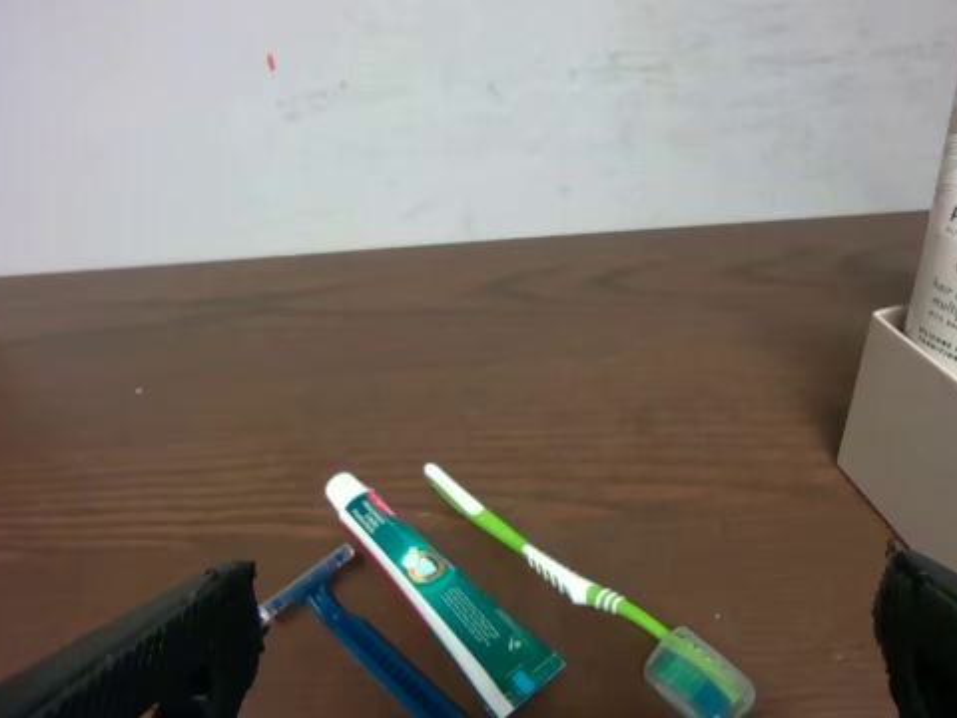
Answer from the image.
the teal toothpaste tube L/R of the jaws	left
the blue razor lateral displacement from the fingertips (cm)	left by 6.0
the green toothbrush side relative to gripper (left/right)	right
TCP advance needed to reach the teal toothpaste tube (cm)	10.1
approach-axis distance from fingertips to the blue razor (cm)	10.2
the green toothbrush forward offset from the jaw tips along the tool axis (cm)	8.9
